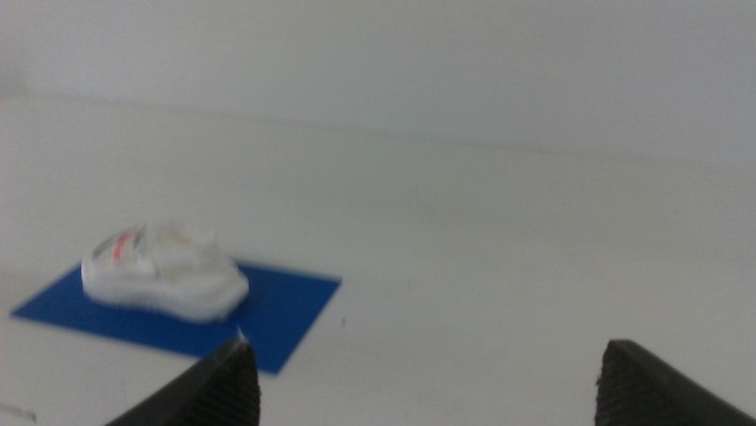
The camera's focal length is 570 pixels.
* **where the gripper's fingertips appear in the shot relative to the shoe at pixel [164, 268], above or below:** below
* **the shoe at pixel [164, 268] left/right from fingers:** 16cm to the left
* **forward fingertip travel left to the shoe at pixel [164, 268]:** 24cm
